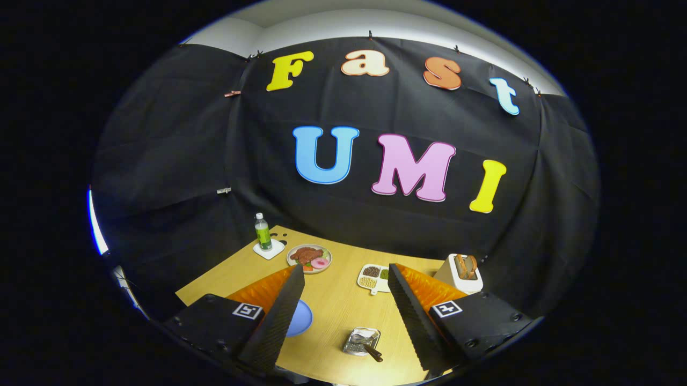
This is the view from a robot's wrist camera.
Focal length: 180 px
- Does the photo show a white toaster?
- yes
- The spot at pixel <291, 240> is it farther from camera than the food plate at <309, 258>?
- yes
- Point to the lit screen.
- not in the image
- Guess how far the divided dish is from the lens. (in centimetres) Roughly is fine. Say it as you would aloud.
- sixty-three centimetres
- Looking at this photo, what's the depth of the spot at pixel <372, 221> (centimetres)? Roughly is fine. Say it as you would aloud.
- eighty-five centimetres
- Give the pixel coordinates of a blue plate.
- <299, 317>
